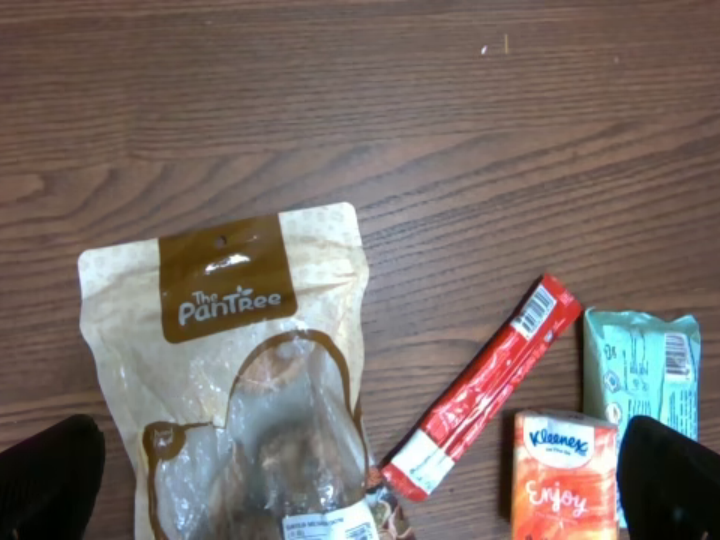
Question: Using screen coordinates where y increases downward, is the dy needed to move a cursor from the red stick sachet near column 470, row 402 to the brown snack pouch negative or positive?
Answer: negative

Question: Suppose a pointer is wrongly resting on the brown snack pouch instead of the teal packet near column 641, row 366. To fix it, should it slide right or left in the picture?
Answer: right

Question: To put the brown snack pouch on the opposite side of the red stick sachet near column 470, row 402 in the camera's view, should it be moved right or left?
Answer: right

Question: If I drag the red stick sachet near column 470, row 402 straight toward the teal packet near column 641, row 366, which way does it move in the image, left or right?
Answer: right

Question: Suppose the planner mirrors the frame horizontally. Which side, left or right, holds the orange Kleenex tissue pack?
Answer: left

